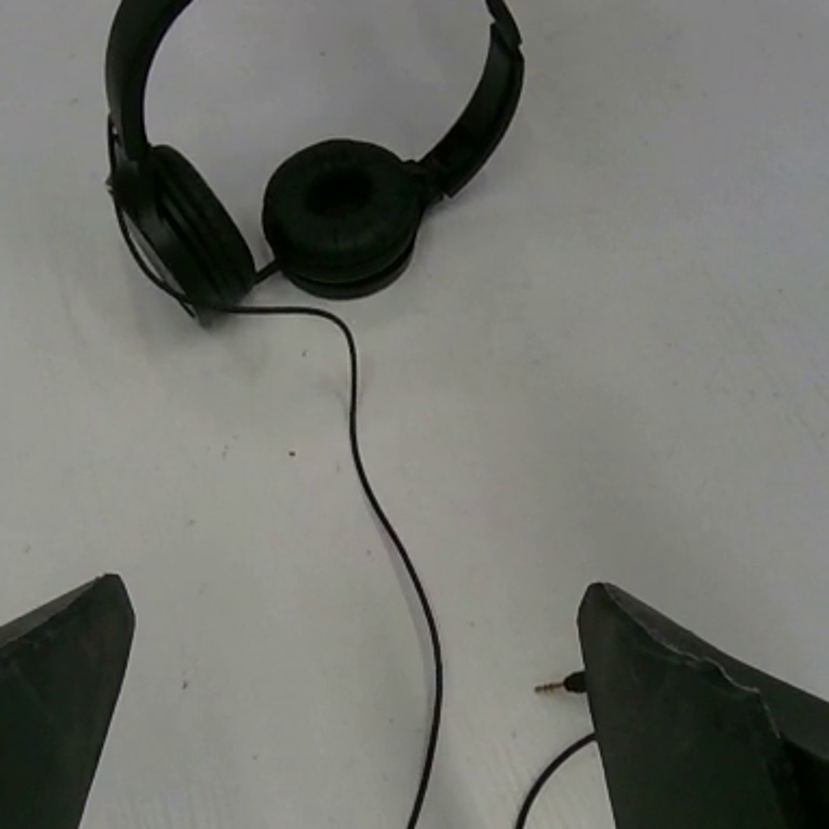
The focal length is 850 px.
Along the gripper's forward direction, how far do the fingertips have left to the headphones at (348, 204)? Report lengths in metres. 0.252 m
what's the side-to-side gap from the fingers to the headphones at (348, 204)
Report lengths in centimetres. left 1.3 cm
